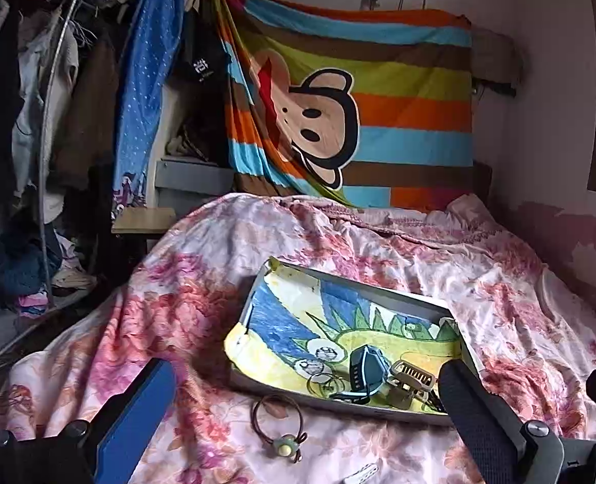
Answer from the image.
[request] In this image, is the grey tray seen at [415, 301] over 200 mm away from the camera?
[reply] Yes.
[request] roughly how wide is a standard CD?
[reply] A standard CD is 12 cm across.
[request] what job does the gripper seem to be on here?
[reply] Tidying hair accessories into a box
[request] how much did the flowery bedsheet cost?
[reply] Can't tell the price of the bedsheet from a photo.
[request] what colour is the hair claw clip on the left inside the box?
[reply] It's a dark teal blue.
[request] Could you estimate how far the flowered quilt seen at [518, 284] is from the camera? Reply in plain English.
[reply] About 980 mm from the camera.
[request] Estimate the distance that separates the white clip seen at [357, 477] and the spot seen at [286, 448]. Reply in plain English.
[reply] I'd say 82 mm.
[request] If I'm looking through this camera, how far away is the clothes rack seen at [54, 130]? Reply in plain English.
[reply] Depth: 697 mm.
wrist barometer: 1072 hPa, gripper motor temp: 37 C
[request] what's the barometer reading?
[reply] The barometer reads 1072 hPa.
